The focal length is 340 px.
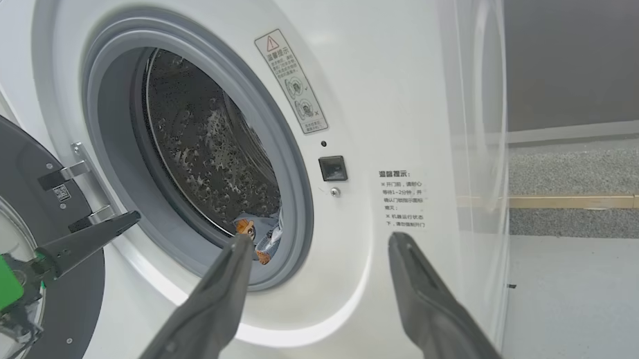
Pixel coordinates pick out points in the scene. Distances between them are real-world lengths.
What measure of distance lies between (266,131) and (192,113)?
399mm

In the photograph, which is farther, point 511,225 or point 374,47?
point 511,225

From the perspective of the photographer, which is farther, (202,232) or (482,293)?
(202,232)

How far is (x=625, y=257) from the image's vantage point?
2.350ft

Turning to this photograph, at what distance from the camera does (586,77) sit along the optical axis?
899 mm

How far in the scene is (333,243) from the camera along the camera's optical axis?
32.8 centimetres

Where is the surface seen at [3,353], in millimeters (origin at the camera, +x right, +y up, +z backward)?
(-364, -199, -368)

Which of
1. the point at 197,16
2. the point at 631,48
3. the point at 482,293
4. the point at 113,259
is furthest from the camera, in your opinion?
the point at 631,48

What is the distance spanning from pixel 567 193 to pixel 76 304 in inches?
38.97

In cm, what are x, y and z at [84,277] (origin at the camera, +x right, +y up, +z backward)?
(-33.4, -13.9, -47.3)

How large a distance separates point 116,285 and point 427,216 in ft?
1.948

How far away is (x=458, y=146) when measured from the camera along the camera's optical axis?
0.236m

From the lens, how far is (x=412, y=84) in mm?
212

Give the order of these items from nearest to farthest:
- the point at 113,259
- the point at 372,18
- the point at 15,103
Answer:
the point at 372,18 → the point at 15,103 → the point at 113,259

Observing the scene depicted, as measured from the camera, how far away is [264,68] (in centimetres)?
27.8

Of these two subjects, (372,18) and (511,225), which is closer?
(372,18)

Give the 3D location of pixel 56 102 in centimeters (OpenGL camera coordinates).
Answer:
(-35.5, 10.4, -45.5)

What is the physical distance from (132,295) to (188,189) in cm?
22.5

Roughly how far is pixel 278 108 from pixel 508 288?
0.673 metres

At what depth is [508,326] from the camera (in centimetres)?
63.7

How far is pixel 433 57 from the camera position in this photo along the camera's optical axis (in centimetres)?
20.0

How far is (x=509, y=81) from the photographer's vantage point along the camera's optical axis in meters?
0.984

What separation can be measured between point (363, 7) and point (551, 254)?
0.817 meters
